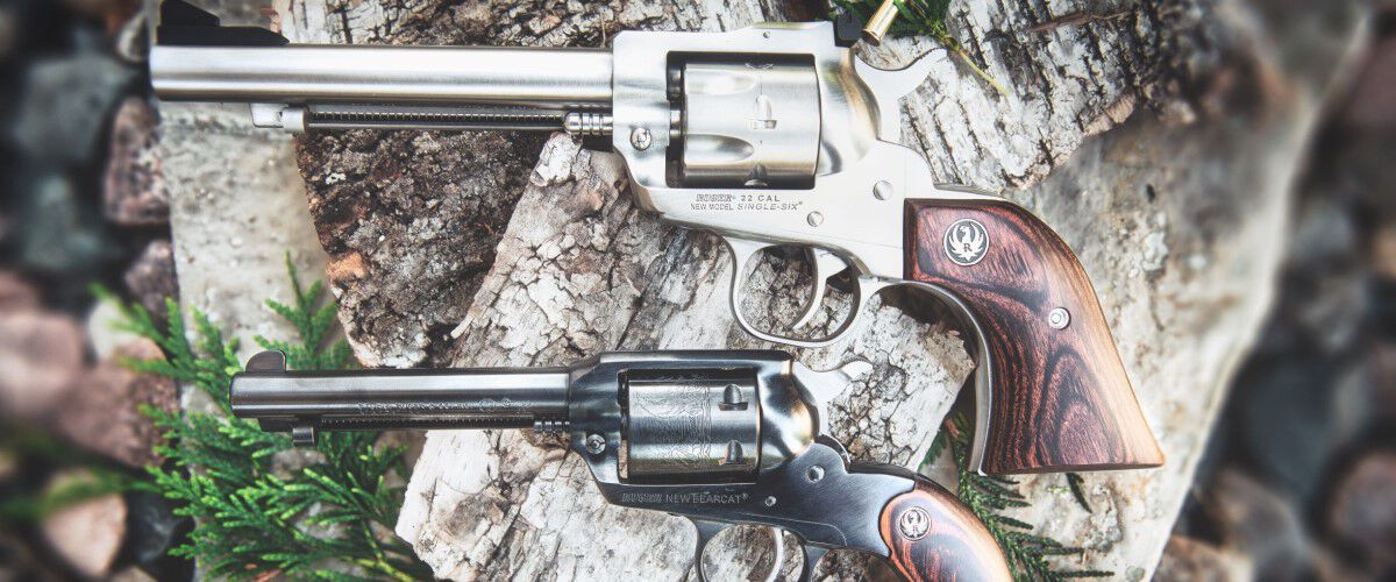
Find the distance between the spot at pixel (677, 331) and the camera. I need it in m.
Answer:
0.31 m
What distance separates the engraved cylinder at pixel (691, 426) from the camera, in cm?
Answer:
27 cm
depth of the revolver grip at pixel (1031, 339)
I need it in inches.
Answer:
11 in
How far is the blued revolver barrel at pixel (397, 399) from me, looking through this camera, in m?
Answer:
0.26 m
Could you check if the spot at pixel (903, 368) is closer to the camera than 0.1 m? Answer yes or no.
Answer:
no
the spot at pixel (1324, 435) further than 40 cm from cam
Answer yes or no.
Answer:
no
